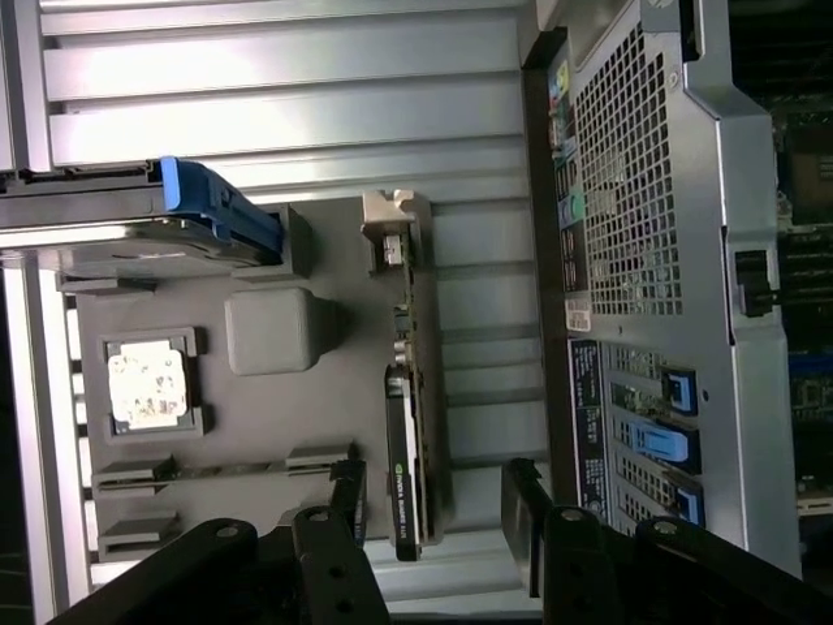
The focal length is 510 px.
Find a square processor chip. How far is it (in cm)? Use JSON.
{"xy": [147, 383], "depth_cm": 29.5}
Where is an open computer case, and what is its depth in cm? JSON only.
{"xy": [638, 195], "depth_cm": 20.5}
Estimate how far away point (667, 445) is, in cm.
18.4
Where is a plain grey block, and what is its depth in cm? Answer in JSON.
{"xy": [270, 330], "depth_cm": 17.3}
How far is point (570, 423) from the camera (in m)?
0.304
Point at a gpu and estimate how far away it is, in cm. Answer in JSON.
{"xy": [406, 456], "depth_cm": 23.9}
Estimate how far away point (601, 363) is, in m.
0.304
